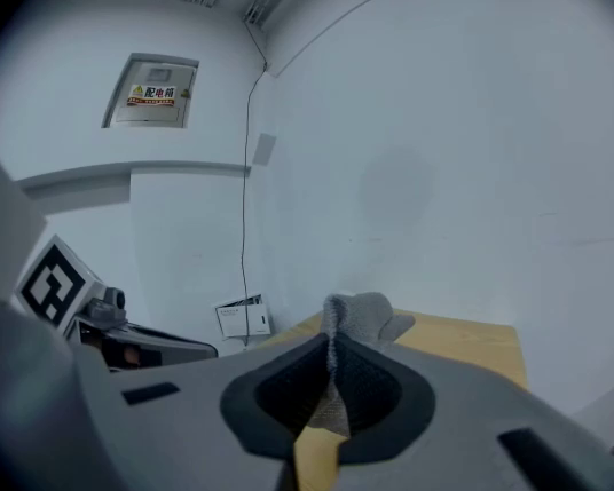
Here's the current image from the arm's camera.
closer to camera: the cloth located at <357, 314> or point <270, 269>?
the cloth located at <357, 314>
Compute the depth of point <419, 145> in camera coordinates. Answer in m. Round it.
approximately 0.40 m
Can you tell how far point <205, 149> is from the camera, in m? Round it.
approximately 0.84 m
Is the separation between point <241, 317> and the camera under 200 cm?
yep
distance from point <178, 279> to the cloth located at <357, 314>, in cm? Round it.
approximately 101 cm
